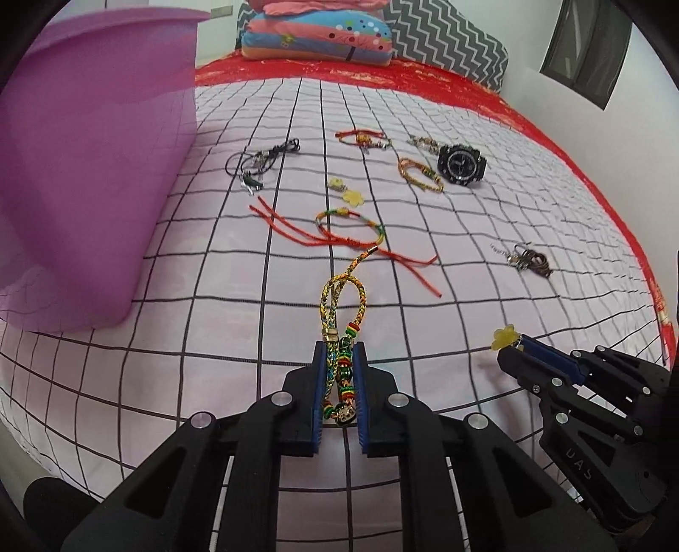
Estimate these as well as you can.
Tell me the distance between the camera and the spot at pixel (x=515, y=96). Use cm. Roughly is fine. 124 cm
Length of the straight line joining the spot at pixel (x=310, y=345) and the spot at pixel (x=184, y=352)? Use cm. Roughly is fine. 8 cm
Need depth of the spot at pixel (x=310, y=345) from the camera. Use cm. Roughly is fine. 15 cm
Does the spot at pixel (x=467, y=410) or the spot at pixel (x=349, y=99) sit farther from the camera? the spot at pixel (x=349, y=99)
quick q: the spot at pixel (x=280, y=163) under 10 cm from the cam? nope
Camera-to-spot at pixel (x=300, y=349) range? Use cm. Roughly is fine. 15 cm
What depth would a depth sensor at the camera report for the spot at pixel (x=184, y=352)? Use cm. Roughly is fine. 13 cm
